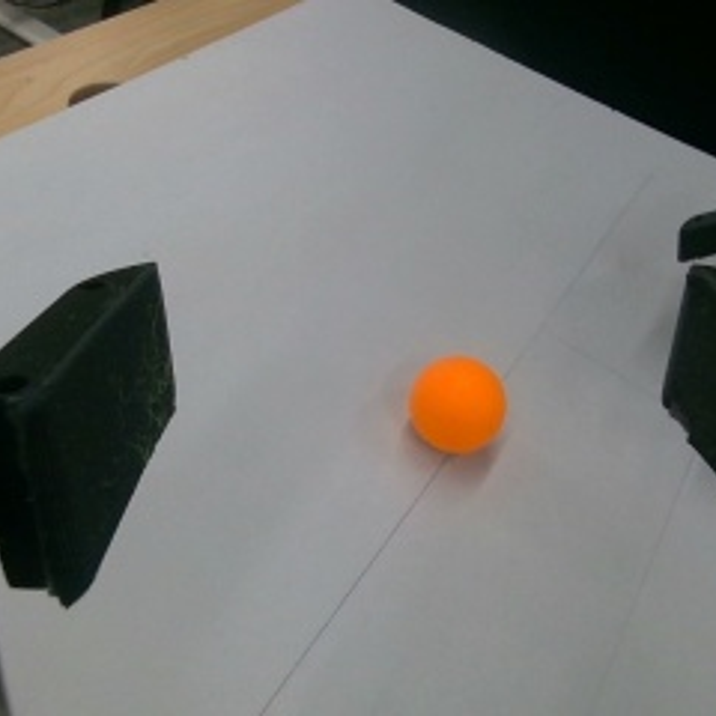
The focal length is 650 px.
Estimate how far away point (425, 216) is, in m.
0.377
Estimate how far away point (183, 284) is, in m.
0.313
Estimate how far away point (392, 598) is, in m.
0.238
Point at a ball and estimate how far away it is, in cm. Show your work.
Pixel: (457, 404)
Edges: (456, 356), (456, 454)
Apparent size = 454 - 356 = 98 px
Real size: about 4.0 cm
Depth = focal length * real size / apparent size = 650 * 4.0 / 98 = 26.5 cm
